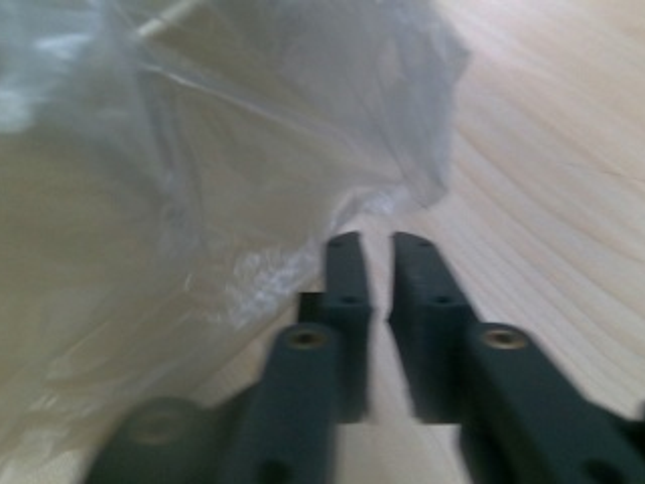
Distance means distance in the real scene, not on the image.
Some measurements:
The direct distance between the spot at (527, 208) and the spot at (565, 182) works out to 0.9 inches.
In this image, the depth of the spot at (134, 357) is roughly 7.1 inches.
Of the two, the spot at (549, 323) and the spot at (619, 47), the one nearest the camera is the spot at (549, 323).
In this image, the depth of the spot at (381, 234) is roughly 8.0 inches.
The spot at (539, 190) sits 8.0 inches from the camera.
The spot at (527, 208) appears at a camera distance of 7.8 inches.
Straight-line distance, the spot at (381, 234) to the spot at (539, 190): 3.0 inches.
